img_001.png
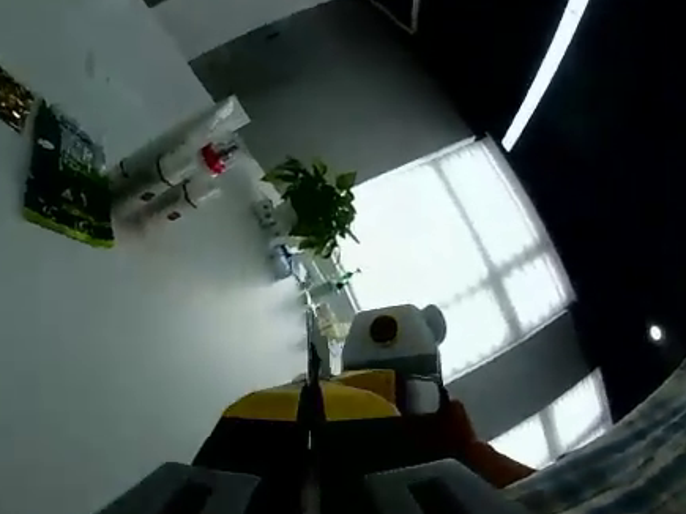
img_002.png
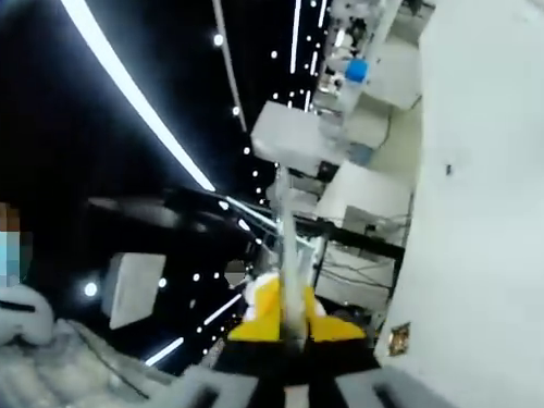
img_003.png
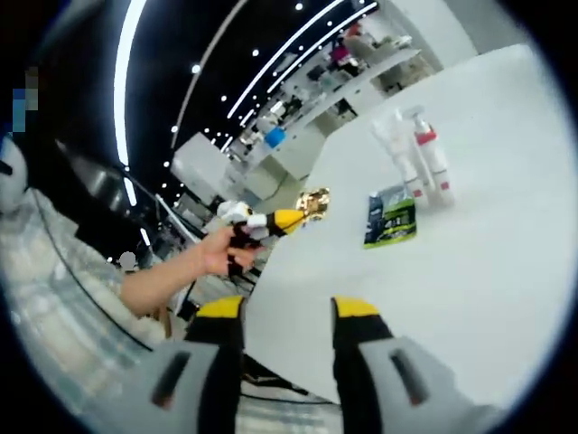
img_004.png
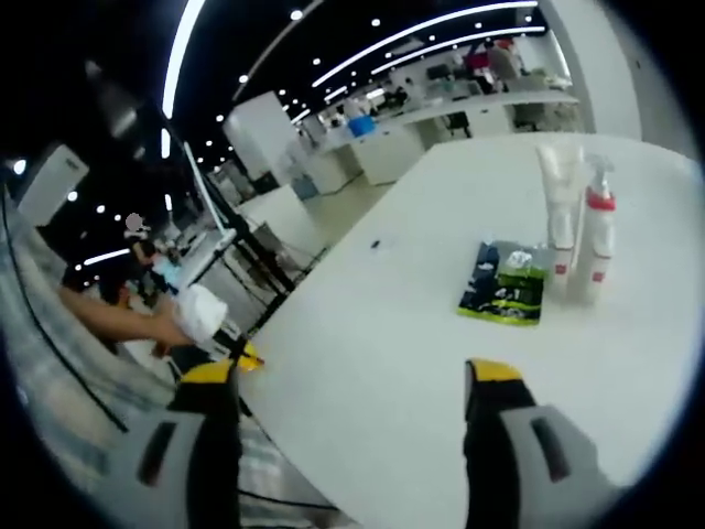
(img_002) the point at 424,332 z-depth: 0.8 ft
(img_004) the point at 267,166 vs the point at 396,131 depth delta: 5.5 ft
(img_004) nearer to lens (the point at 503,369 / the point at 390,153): The point at 503,369
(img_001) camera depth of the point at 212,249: 1.9 ft
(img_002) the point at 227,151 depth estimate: 14.5 ft
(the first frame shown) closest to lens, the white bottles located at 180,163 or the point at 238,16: The white bottles located at 180,163
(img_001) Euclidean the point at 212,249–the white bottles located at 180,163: 1.0 ft
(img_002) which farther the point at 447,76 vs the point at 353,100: The point at 353,100
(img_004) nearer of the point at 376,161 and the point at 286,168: The point at 376,161
